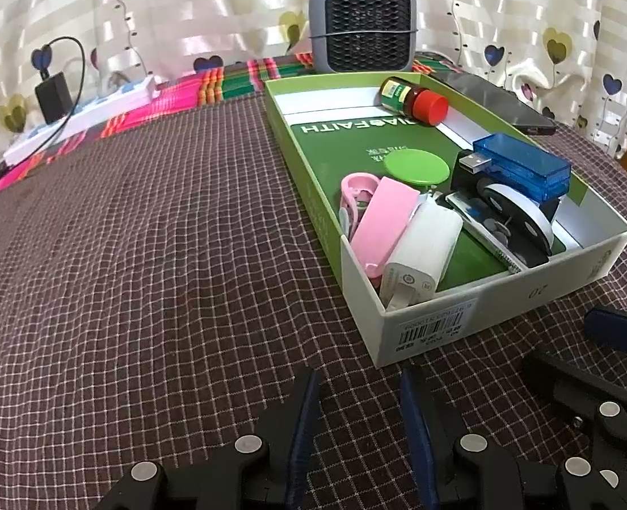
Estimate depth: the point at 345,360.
Roughly 5.0 in from the viewpoint.

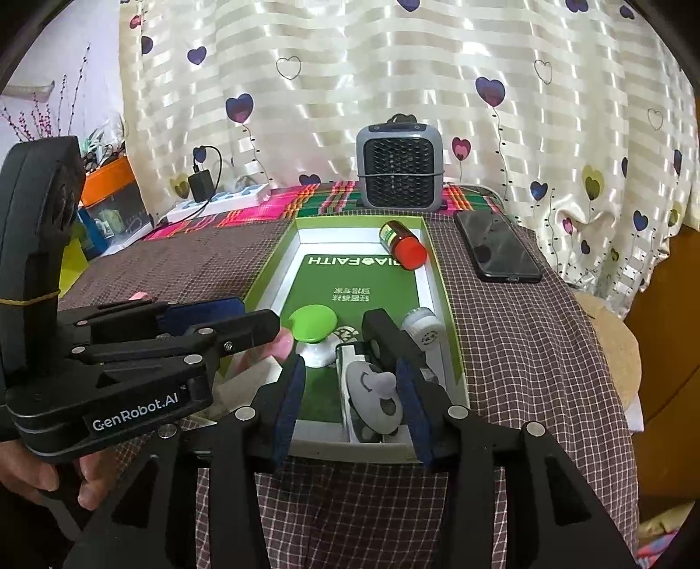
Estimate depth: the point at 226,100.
Roughly 15.7 in from the viewpoint.

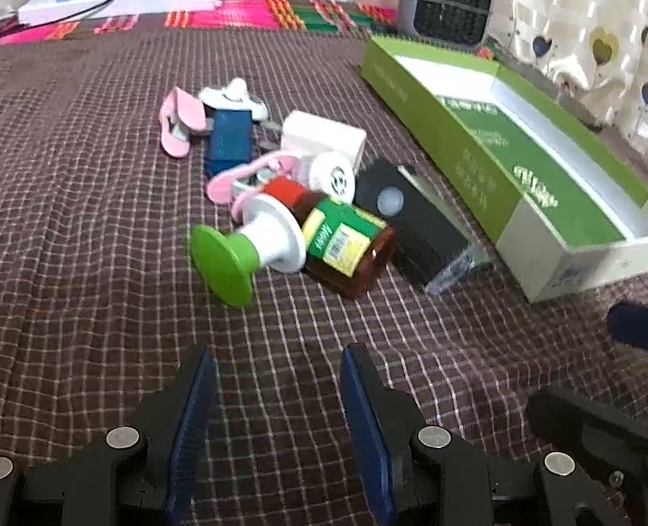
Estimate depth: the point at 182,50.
Roughly 12.7 in from the viewpoint.

